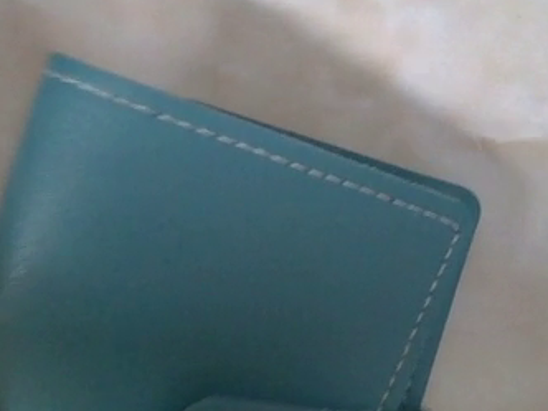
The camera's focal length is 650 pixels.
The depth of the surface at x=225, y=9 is 0.138 metres.
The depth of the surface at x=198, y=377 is 0.107 metres.
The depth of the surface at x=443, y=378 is 0.125 metres.
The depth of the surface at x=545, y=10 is 0.127 metres.
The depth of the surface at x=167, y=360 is 0.105 metres.
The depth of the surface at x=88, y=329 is 0.100 metres.
